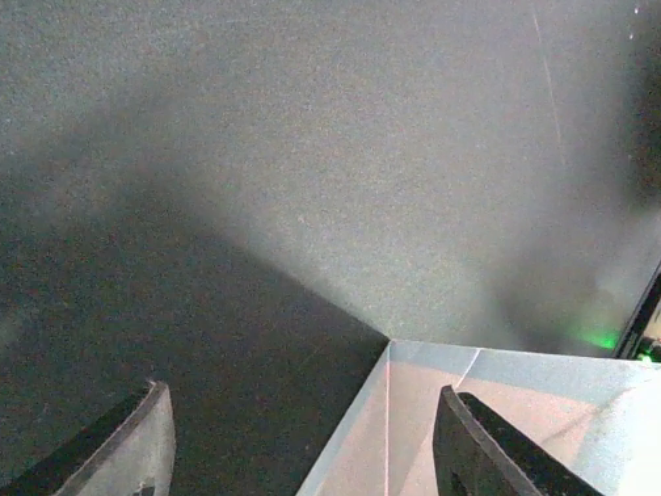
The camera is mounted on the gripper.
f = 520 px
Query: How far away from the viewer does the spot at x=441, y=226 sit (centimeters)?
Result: 21 cm
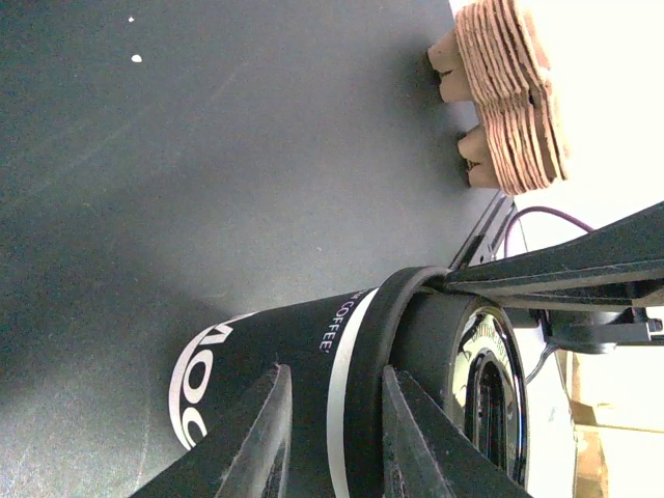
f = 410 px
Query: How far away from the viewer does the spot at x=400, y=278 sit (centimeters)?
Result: 11 cm
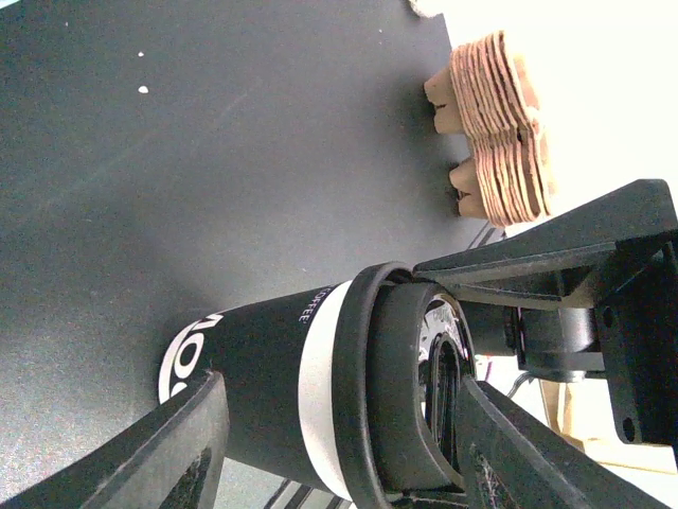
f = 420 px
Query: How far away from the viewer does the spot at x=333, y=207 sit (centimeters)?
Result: 31 cm
